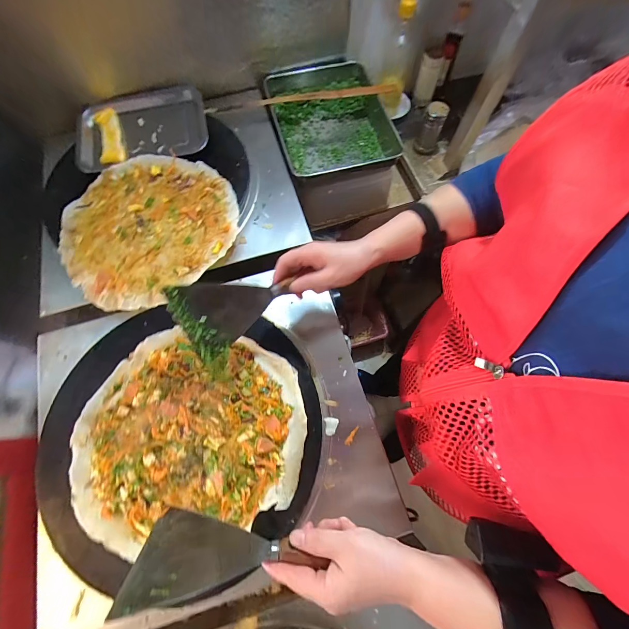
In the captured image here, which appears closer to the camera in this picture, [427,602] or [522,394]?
[522,394]

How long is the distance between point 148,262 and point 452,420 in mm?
507

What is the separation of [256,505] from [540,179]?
46.0 cm

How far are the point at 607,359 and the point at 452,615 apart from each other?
0.246 m

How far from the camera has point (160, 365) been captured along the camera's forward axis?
1.439 ft

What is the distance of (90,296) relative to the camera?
0.495 m

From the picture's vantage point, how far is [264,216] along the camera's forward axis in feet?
1.867

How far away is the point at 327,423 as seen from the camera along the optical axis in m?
0.443

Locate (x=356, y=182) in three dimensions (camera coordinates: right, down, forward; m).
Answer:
(0.089, -0.280, 0.631)

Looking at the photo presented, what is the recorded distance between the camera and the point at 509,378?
0.768ft

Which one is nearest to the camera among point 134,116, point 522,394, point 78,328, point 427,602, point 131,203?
point 522,394

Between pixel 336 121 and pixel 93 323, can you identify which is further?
pixel 336 121

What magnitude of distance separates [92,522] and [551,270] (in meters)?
0.557

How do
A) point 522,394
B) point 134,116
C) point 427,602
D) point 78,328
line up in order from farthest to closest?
point 134,116
point 78,328
point 427,602
point 522,394

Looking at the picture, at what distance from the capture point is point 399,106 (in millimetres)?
734

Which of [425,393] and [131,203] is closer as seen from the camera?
[425,393]

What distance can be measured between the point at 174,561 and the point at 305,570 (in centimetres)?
12.6

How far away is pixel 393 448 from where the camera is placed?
3.862ft

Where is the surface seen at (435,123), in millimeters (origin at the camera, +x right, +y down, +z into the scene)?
(270, -428, 663)

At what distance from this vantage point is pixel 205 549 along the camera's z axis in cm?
29.6

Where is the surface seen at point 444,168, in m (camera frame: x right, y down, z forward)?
(0.302, -0.339, 0.690)

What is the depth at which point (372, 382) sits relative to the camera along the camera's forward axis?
1199 millimetres
